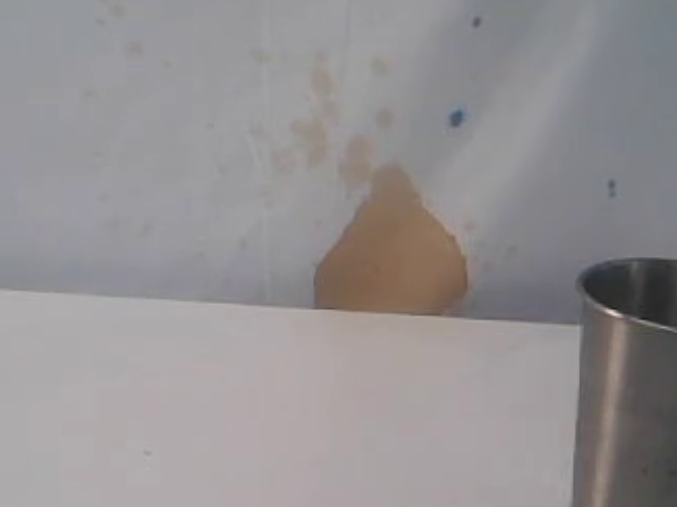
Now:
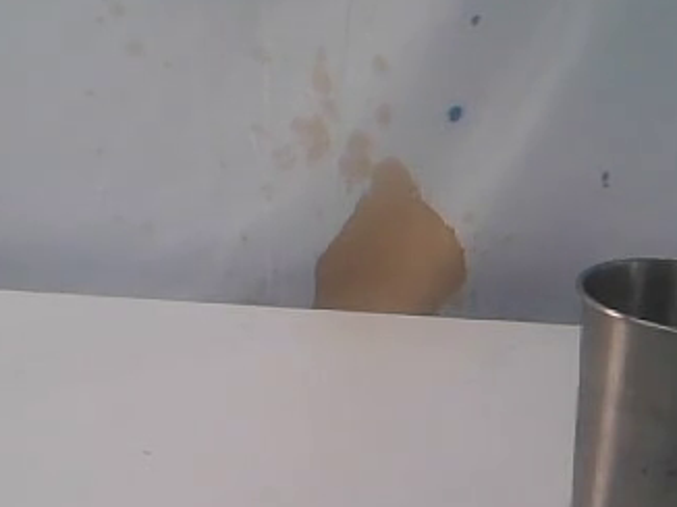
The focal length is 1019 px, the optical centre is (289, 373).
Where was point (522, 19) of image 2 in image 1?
[521, 22]
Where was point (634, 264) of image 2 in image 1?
[634, 264]
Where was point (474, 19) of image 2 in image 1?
[476, 21]
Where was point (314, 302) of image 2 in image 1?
[315, 306]
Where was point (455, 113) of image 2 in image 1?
[457, 117]
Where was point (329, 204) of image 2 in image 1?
[329, 206]
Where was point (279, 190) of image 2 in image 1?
[279, 192]
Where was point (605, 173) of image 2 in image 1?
[605, 175]
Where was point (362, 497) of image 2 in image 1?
[362, 498]
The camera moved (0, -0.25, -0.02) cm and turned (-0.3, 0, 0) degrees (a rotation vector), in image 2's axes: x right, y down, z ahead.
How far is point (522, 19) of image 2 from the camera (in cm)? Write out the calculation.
Match in image 1: (521, 22)
Lens distortion: small
Corrected for the turn = (521, 22) rotated by (0.3, 0, 0) degrees = (521, 16)
Shift in y = 16 - 19 = -3 px, too small to triangulate
Depth: about 70.8 cm
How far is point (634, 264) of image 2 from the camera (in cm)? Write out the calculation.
Match in image 1: (634, 264)
Lens distortion: small
Corrected for the turn = (634, 264) rotated by (0.3, 0, 0) degrees = (634, 259)
Shift in y = 259 - 264 = -5 px, too small to triangulate
Depth: about 49.5 cm
